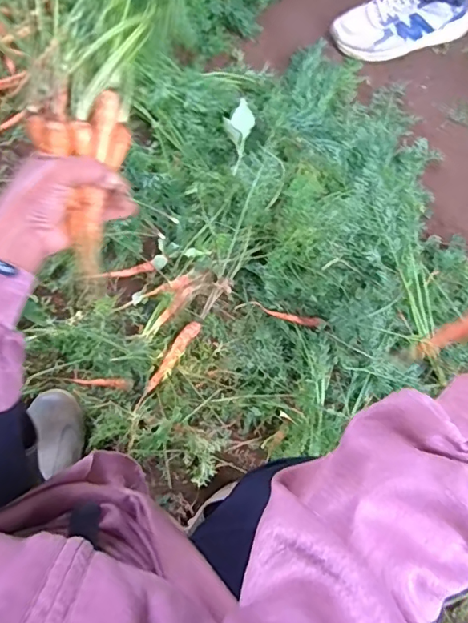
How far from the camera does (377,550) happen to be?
316mm

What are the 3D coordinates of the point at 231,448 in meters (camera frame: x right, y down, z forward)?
(-0.003, 0.214, 0.777)

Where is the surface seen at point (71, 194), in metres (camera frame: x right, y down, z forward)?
(-0.136, -0.098, 0.418)

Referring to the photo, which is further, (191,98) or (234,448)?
(191,98)

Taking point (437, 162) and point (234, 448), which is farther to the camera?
point (437, 162)

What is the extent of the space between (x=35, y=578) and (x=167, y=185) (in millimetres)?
683

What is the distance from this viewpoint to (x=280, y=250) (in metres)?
0.775

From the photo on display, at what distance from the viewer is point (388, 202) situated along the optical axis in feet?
2.689

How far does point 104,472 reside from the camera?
0.561m

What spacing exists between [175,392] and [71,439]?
0.164m

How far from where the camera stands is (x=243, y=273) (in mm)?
837

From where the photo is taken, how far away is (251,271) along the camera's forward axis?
0.832 meters

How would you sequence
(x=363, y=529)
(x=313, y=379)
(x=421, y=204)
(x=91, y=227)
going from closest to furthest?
(x=363, y=529)
(x=91, y=227)
(x=313, y=379)
(x=421, y=204)

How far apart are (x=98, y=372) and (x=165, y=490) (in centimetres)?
21.0

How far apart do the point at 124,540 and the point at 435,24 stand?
102.0 cm

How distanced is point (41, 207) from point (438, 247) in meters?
0.693

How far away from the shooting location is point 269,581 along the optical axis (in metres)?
0.356

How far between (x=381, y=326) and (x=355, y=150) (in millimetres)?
316

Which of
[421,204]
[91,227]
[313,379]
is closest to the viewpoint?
[91,227]

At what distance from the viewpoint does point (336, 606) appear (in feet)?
0.985

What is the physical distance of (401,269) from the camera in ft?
2.636

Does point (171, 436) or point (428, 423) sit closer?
point (428, 423)

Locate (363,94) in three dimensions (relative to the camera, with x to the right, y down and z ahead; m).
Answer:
(0.244, -0.410, 0.940)
